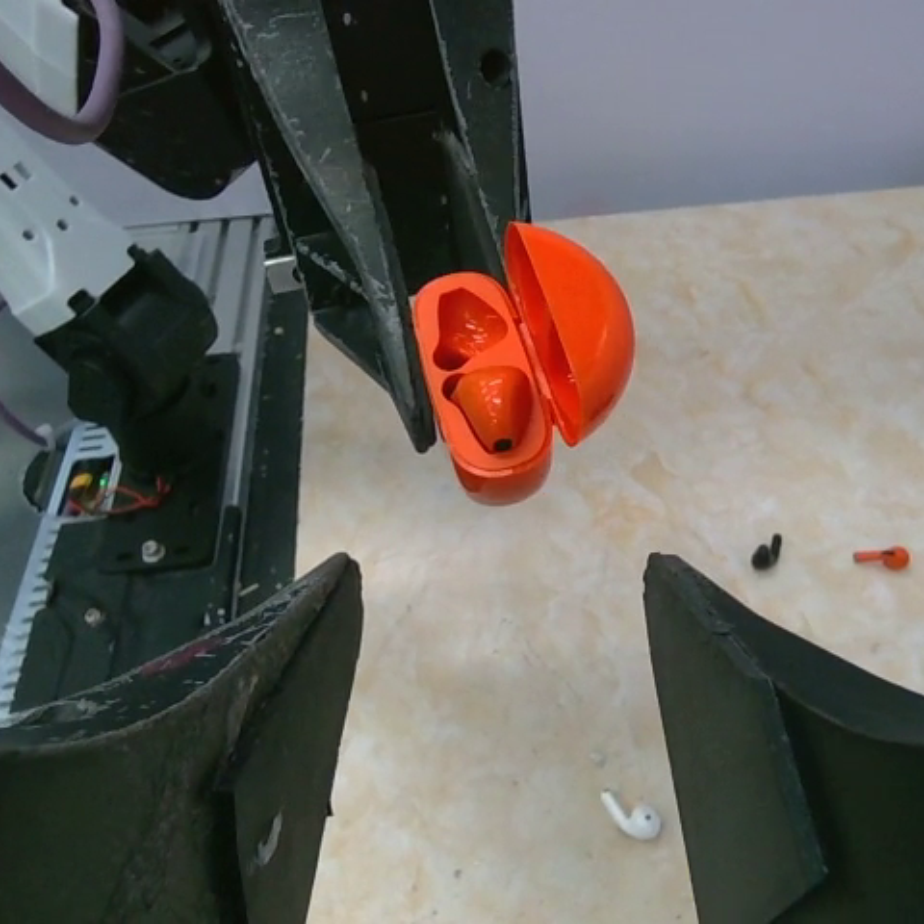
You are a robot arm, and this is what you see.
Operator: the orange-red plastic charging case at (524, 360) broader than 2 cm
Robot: yes
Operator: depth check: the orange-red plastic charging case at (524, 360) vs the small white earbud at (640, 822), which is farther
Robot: small white earbud
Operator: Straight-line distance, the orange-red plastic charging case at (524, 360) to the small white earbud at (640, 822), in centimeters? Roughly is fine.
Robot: 31
